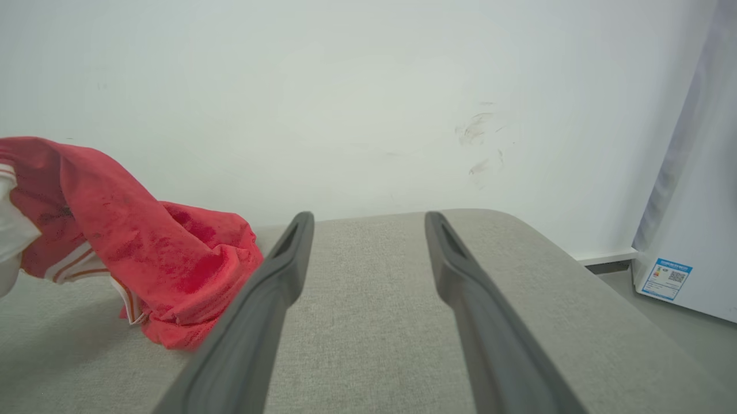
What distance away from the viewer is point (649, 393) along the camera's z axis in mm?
201

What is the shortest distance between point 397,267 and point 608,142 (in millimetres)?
669

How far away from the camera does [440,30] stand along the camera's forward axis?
534 millimetres

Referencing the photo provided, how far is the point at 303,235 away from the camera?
94 millimetres

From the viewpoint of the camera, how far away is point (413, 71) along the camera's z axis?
55.7 cm

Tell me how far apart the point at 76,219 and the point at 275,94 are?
40.1cm

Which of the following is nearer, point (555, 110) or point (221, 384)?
point (221, 384)

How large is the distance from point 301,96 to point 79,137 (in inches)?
17.88

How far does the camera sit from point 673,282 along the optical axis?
655 mm

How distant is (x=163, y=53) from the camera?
0.500 m

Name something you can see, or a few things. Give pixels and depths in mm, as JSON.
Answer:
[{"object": "garment", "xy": [143, 253], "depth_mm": 245}]

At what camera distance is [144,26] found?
481mm

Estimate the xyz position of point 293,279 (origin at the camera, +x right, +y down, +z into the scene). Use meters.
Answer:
(-0.022, 0.022, 0.082)

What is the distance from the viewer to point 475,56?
1.830 feet

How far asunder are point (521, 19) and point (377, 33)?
288 millimetres

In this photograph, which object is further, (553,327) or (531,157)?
(531,157)

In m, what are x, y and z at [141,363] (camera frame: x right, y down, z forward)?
(-0.198, 0.142, 0.236)

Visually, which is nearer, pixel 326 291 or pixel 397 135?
pixel 326 291
